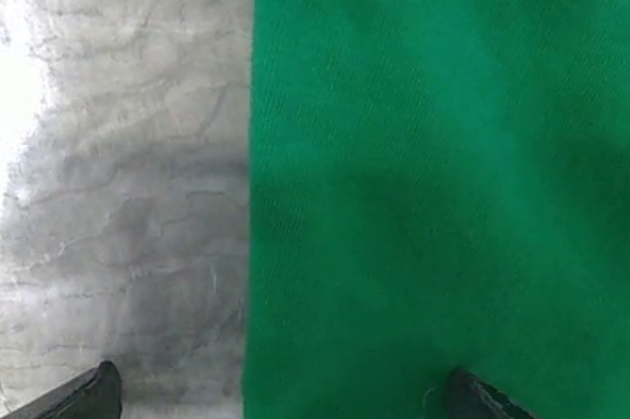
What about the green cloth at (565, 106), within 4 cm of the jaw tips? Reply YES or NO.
NO
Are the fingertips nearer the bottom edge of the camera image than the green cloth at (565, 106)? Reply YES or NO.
YES
